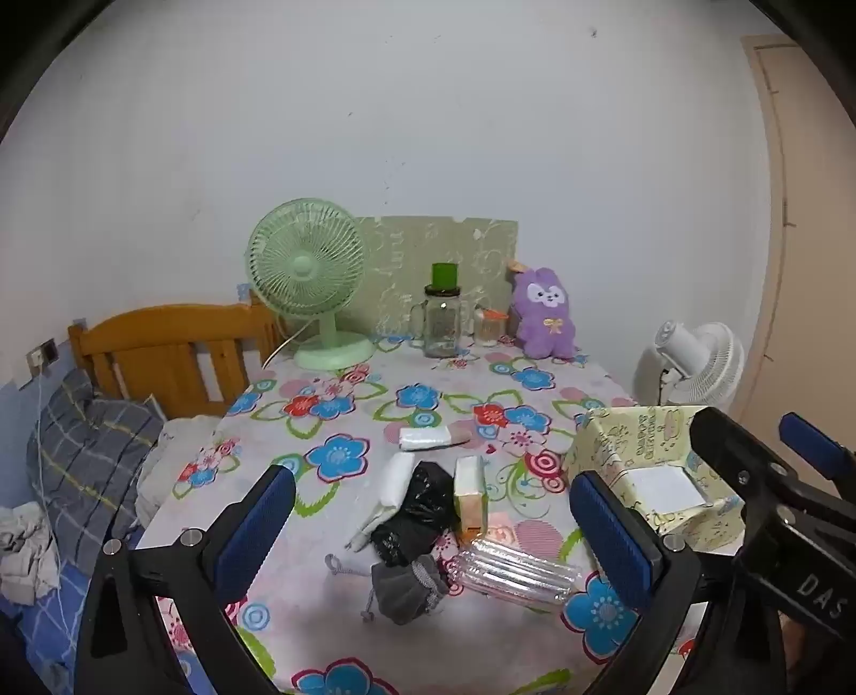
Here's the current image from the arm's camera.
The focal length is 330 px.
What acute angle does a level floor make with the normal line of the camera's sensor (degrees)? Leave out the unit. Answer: 22
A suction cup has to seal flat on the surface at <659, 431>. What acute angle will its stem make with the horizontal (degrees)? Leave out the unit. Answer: 8
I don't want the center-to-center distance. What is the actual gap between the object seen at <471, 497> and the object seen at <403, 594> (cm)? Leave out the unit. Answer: 3.7
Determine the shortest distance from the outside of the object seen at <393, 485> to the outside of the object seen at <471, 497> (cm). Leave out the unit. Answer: 3.5
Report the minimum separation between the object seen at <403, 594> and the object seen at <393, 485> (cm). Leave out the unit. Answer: 2.9
